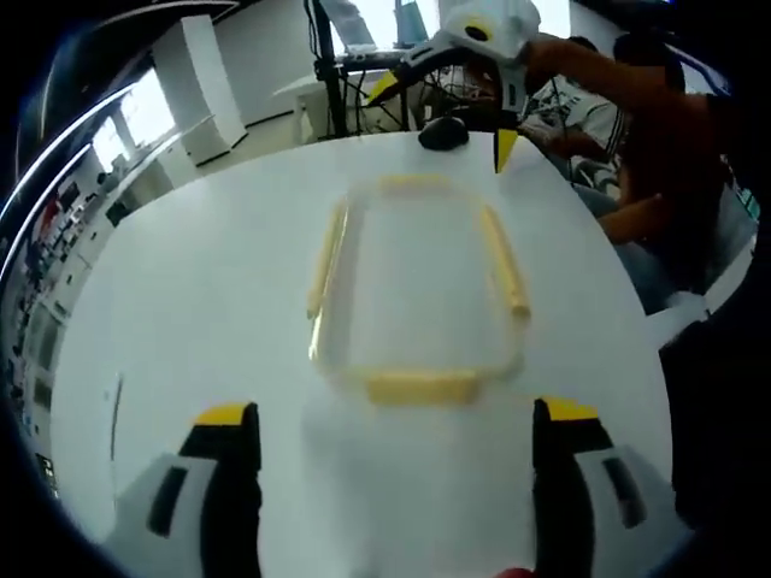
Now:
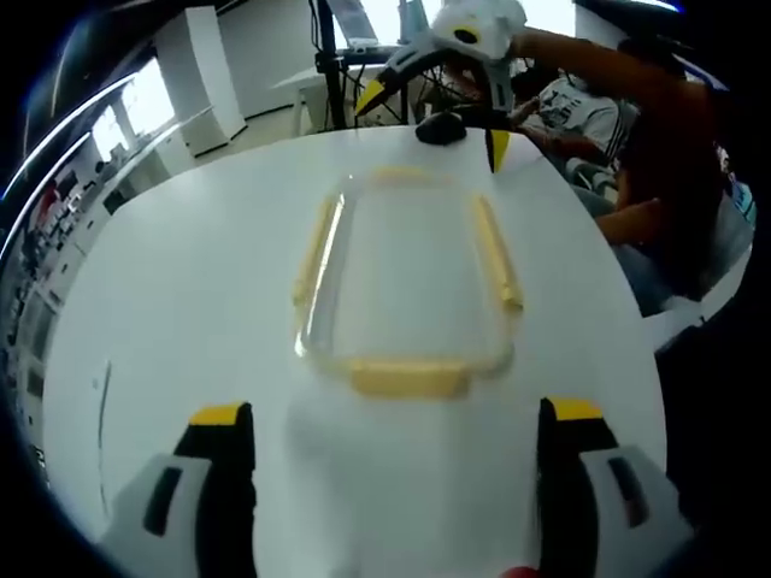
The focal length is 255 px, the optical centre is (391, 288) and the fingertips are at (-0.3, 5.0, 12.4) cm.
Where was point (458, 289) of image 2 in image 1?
[467, 298]
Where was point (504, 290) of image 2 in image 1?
[512, 298]
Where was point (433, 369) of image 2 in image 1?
[445, 377]
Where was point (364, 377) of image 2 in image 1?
[378, 386]
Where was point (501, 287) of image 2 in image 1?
[510, 294]
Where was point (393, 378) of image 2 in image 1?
[406, 387]
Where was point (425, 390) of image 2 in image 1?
[438, 398]
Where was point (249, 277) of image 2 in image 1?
[261, 289]
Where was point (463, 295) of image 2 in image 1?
[472, 304]
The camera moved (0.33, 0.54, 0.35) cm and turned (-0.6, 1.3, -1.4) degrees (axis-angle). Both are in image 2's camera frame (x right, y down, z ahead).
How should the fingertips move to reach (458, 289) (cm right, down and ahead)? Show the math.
Same point in image 1: (467, 298)
Lens distortion: small
Corrected for the turn = (467, 298) rotated by (0.6, -1.3, 1.4) degrees = (460, 297)
Shift in y = 297 - 289 = 8 px, too small to triangulate
Depth ≈ 18.2 cm
Right of the camera = (x - centre x) * depth / focal length = (458 - 391) * 18.2 / 255 = 4.8 cm
Down from the camera = (y - centre y) * depth / focal length = (289 - 288) * 18.2 / 255 = 0.1 cm
From the fingertips = (right, down, depth) - fingertips = (4.8, 0.1, 18.2) - (-0.3, 5.0, 12.4) = (5.1, -4.9, 5.8) cm
If I closed now, would that point be between the fingertips? no
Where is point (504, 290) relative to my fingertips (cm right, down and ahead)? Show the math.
Same point in image 1: (512, 298)
Lens distortion: small
Corrected for the turn = (512, 298) rotated by (0.6, -1.3, 1.4) degrees = (505, 298)
Shift in y = 298 - 290 = 8 px, too small to triangulate
Depth ≈ 16.5 cm
Right of the camera ≈ 7.9 cm
Down from the camera ≈ 0.2 cm
From the fingertips = (right, down, depth) - fingertips = (7.9, 0.2, 16.5) - (-0.3, 5.0, 12.4) = (8.2, -4.8, 4.1) cm
If I closed now, would that point be between the fingertips? no
